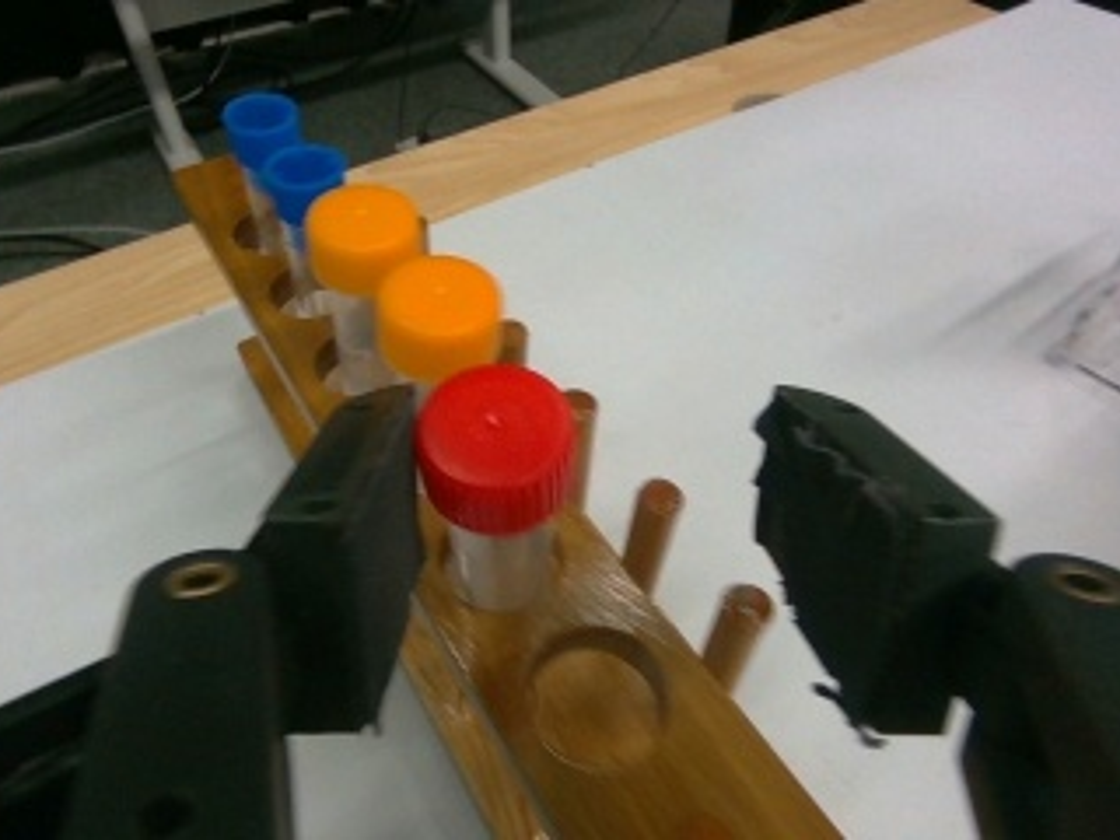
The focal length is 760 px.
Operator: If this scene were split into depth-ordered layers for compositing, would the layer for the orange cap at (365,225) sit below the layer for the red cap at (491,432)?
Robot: yes
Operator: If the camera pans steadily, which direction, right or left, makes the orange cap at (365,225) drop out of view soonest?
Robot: right
